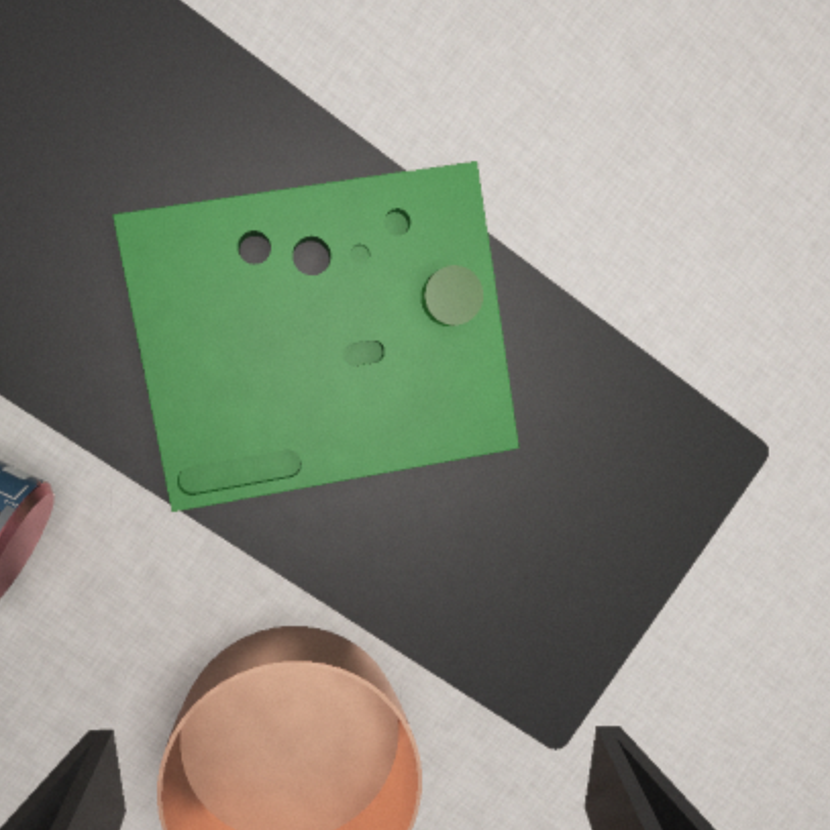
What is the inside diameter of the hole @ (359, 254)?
1 centimetre

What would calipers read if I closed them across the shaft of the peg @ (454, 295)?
3 centimetres

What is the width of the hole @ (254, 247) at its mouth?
2 centimetres

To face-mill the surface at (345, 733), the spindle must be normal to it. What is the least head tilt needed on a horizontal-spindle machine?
90 degrees

